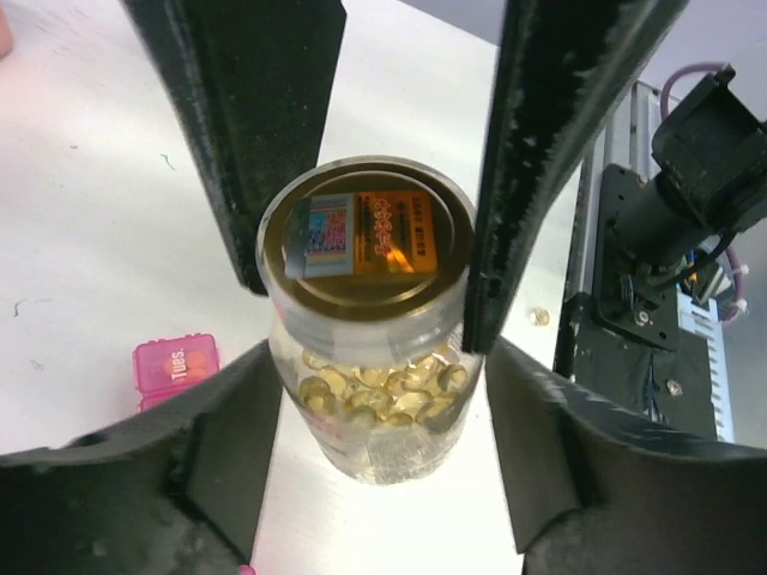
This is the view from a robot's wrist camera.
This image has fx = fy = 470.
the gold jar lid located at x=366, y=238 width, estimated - 3.5 cm
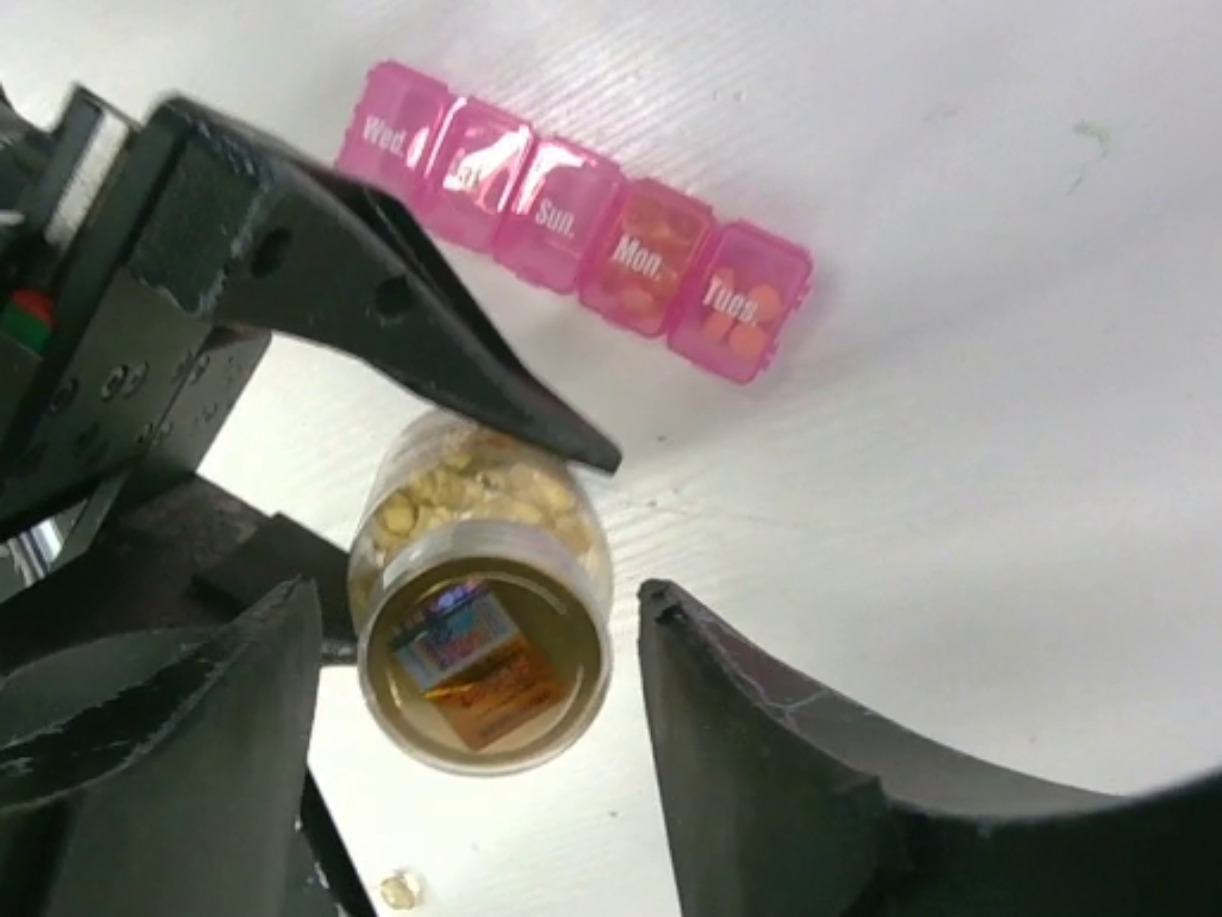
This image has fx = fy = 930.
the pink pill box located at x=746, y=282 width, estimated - 2.8 cm
